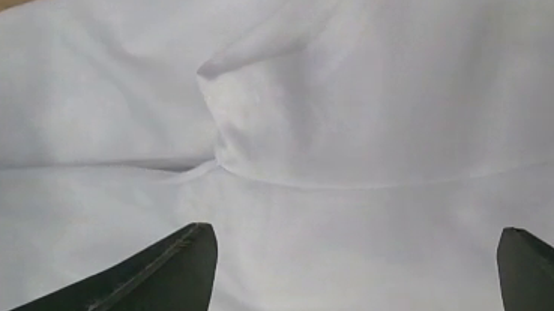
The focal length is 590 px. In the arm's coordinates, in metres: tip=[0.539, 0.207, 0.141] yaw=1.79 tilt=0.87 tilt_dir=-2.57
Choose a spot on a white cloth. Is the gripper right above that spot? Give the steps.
White cloth: at (380, 80)
Spot straight below the gripper: (461, 188)
Offset right in the image ≈ -0.037 m
Offset up in the image ≈ 0.048 m
Image right, in the arm's axes = (cos(yaw), sin(yaw)) = (cos(1.79), sin(1.79)) = (-0.217, 0.976)
Image up, in the arm's axes = (-sin(yaw), cos(yaw)) = (-0.976, -0.217)
Move = offset right · image right + offset up · image up = -0.037 · (-0.217, 0.976) + 0.048 · (-0.976, -0.217) = (-0.039, -0.047) m
New position = tip + move = (0.539, 0.207) + (-0.039, -0.047) = (0.500, 0.160) m
Length of the move = √((-0.039)² + (-0.047)²) = 0.061 m
Lined up (within 0.02 m)? 0.061 ≥ 0.02, so no
